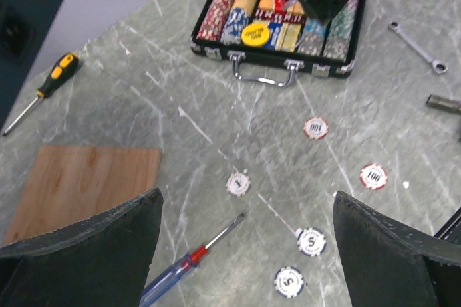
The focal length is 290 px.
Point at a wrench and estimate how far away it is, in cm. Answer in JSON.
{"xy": [439, 66], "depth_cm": 49.3}
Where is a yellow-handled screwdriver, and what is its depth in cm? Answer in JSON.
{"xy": [66, 66], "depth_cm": 54.6}
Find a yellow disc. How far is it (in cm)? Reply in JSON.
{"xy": [255, 36], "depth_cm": 50.9}
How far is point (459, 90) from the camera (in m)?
0.474
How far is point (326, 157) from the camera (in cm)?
45.5
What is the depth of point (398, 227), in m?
0.095
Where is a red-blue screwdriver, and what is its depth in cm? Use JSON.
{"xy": [169, 278], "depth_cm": 39.6}
